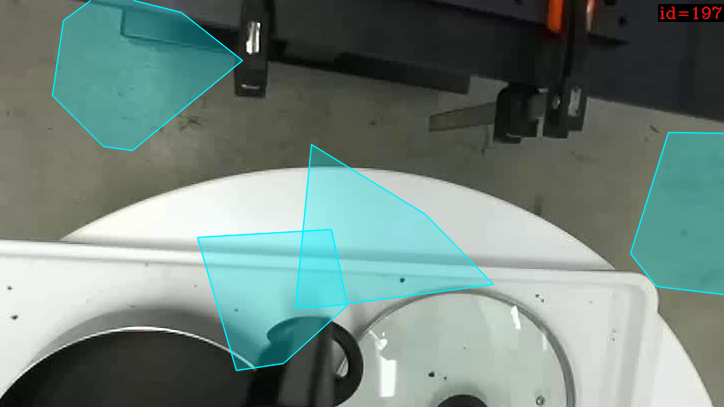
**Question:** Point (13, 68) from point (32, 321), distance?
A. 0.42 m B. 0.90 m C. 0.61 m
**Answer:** B. 0.90 m

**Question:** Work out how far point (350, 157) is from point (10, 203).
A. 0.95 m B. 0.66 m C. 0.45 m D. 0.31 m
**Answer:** B. 0.66 m

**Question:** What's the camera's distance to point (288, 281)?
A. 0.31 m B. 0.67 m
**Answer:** B. 0.67 m

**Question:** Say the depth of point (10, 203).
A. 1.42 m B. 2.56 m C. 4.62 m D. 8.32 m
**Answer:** A. 1.42 m

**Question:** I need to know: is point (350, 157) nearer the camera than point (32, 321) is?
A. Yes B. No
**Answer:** B. No

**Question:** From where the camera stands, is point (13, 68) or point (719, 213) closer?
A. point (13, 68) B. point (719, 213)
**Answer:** A. point (13, 68)

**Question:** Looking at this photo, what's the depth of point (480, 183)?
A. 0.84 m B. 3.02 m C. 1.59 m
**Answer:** C. 1.59 m

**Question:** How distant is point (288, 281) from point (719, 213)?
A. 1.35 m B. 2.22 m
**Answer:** A. 1.35 m

